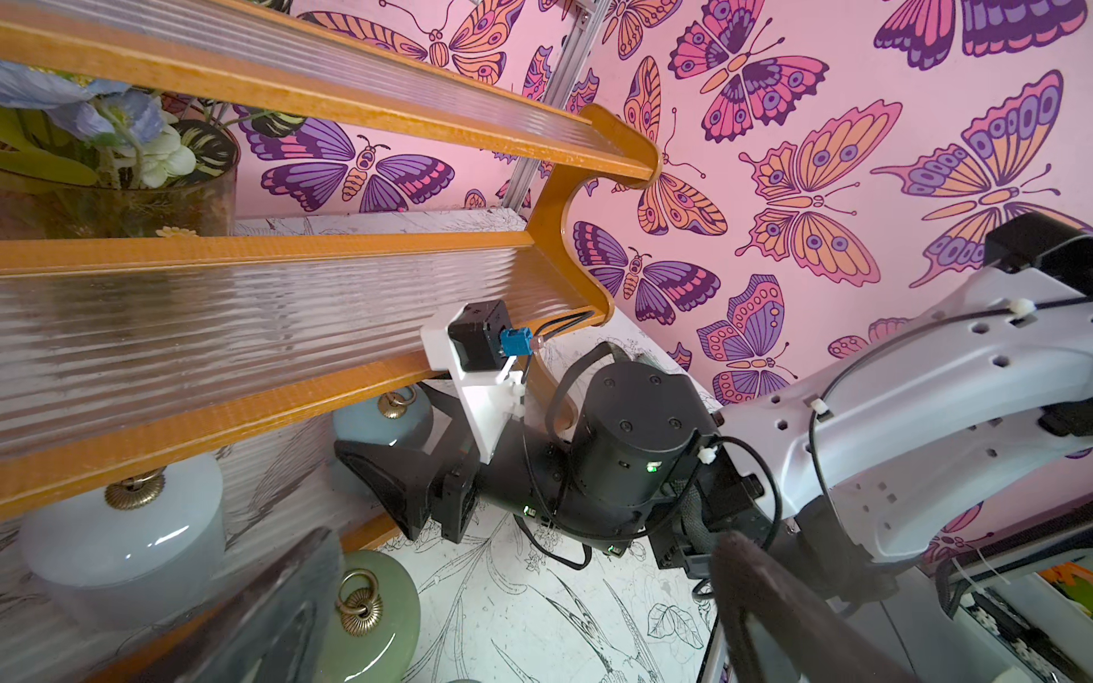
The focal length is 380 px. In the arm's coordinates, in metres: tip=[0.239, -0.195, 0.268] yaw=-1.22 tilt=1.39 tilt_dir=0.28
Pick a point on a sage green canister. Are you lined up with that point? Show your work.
Sage green canister: at (377, 610)
Spot straight below the gripper: (421, 672)
Error right in the image ≈ -0.019 m
Error up in the image ≈ 0.037 m
Image right, in the arm's axes = (cos(yaw), sin(yaw)) = (cos(-1.22), sin(-1.22)) = (0.344, -0.939)
Image up, in the arm's axes = (-sin(yaw), cos(yaw)) = (0.939, 0.344)
Move = error right × image right + error up × image up = -0.019 × (0.344, -0.939) + 0.037 × (0.939, 0.344) = (0.028, 0.031) m
Goal = tip + move = (0.239, -0.195) + (0.028, 0.031) = (0.267, -0.164) m
Distance to move = √(0.028² + 0.031²) = 0.042 m
Lined up (within 0.02 m)? 0.042 ≥ 0.02, so no
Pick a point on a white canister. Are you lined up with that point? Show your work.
White canister: at (123, 548)
Spot straight below the gripper: (421, 672)
Error right in the image ≈ -0.142 m
Error up in the image ≈ 0.040 m
Image right, in the arm's axes = (cos(yaw), sin(yaw)) = (cos(-1.22), sin(-1.22)) = (0.344, -0.939)
Image up, in the arm's axes = (-sin(yaw), cos(yaw)) = (0.939, 0.344)
Move = error right × image right + error up × image up = -0.142 × (0.344, -0.939) + 0.040 × (0.939, 0.344) = (-0.011, 0.147) m
Goal = tip + move = (0.239, -0.195) + (-0.011, 0.147) = (0.228, -0.048) m
Distance to move = √((-0.011)² + 0.147²) = 0.147 m
Lined up (within 0.02 m)? 0.147 ≥ 0.02, so no
